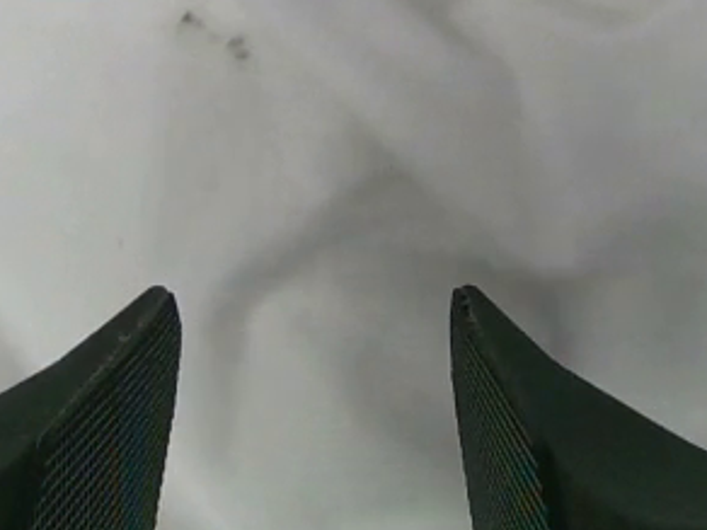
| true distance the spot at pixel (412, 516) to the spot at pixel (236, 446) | 1.6 in |
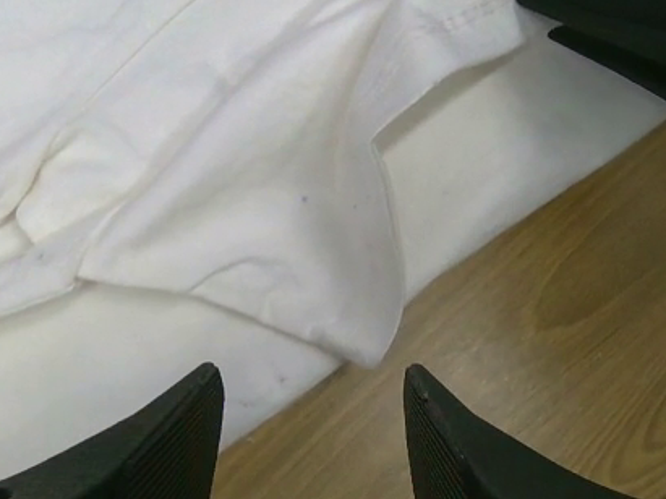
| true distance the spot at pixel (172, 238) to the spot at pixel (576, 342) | 6.3 in |
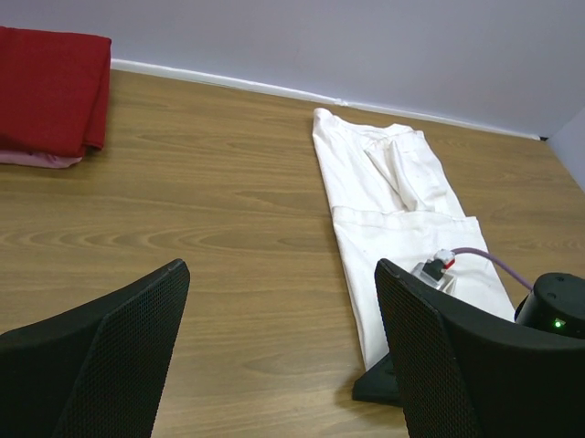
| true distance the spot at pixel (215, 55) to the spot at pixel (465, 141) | 20.3 in |
